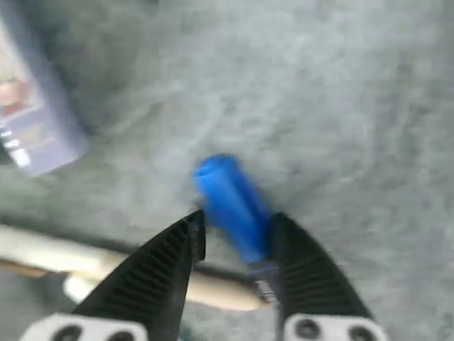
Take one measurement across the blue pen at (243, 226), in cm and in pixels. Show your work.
True size ~ 1.7 cm
Opposite edges: (230, 237), (268, 209)
Size in pixels = sqrt((268 - 230)**2 + (237 - 209)**2) = 47 px
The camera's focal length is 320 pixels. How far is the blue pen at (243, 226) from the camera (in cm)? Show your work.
Depth = focal length * true size / size in pixels = 320 * 1.7 / 47 = 11.6 cm
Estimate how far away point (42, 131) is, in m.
0.093
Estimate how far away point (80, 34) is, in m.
0.095
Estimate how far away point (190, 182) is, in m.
0.113
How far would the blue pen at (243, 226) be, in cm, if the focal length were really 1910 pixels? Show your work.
Depth = focal length * true size / size in pixels = 1910 * 1.7 / 47 = 69.1 cm
